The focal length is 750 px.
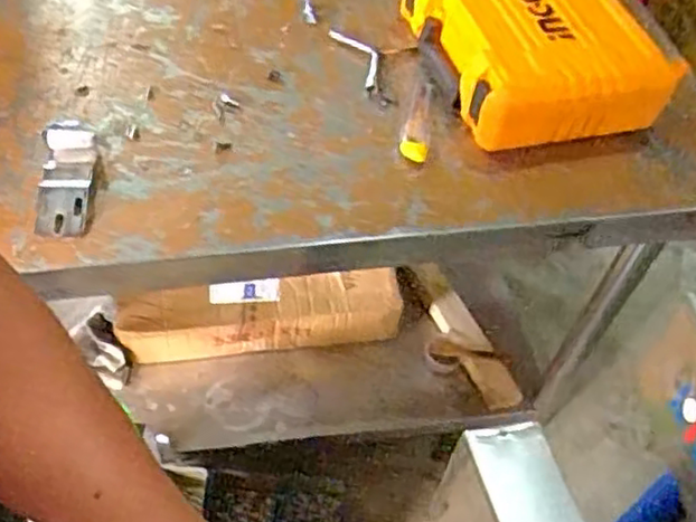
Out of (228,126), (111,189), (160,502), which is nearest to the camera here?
(160,502)

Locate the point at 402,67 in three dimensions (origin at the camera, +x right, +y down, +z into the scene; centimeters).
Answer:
(6.8, -25.8, 104.2)

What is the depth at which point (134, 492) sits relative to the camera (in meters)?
0.385

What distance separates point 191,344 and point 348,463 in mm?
366

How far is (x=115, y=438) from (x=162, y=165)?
21.54 inches

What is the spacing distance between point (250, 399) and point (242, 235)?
65.5 centimetres

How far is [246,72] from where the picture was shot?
3.316ft

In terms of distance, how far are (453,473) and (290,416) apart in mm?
315

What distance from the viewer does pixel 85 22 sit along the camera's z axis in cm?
104.8

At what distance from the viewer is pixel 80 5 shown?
1072mm

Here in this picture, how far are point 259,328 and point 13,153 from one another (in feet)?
2.111

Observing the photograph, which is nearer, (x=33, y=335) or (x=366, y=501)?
(x=33, y=335)

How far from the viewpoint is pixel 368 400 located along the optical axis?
4.666 ft

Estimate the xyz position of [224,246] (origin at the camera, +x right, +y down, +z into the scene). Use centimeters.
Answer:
(-13.8, -1.6, 81.7)

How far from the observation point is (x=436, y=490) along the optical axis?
1.324 meters

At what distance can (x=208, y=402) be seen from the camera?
1373mm

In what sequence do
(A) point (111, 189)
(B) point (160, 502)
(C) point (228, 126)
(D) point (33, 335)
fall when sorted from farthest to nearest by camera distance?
(C) point (228, 126)
(A) point (111, 189)
(B) point (160, 502)
(D) point (33, 335)

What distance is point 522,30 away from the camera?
953 millimetres

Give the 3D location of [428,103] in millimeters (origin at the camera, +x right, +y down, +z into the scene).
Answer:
(96, -196, 976)

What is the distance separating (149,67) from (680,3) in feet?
5.587

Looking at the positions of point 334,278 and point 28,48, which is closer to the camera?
point 28,48

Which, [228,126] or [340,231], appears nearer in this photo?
[340,231]

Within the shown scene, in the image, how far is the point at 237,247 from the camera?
2.694 feet
